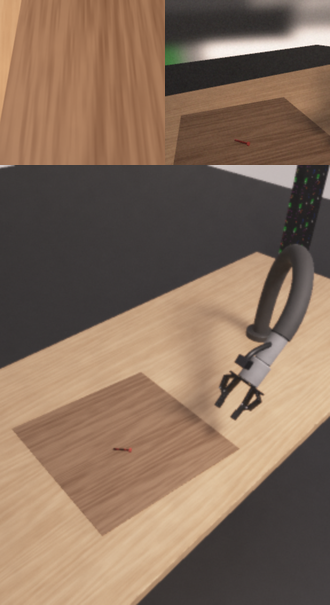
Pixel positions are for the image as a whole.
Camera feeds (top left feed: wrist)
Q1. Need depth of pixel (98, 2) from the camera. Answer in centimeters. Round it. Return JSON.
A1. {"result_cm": 29}

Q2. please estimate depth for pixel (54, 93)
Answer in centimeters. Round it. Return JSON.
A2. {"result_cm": 24}

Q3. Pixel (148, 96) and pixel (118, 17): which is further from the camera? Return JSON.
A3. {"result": "pixel (118, 17)"}

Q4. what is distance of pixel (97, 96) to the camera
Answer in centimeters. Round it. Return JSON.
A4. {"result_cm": 23}

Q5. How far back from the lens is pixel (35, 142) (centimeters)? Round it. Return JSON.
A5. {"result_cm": 21}

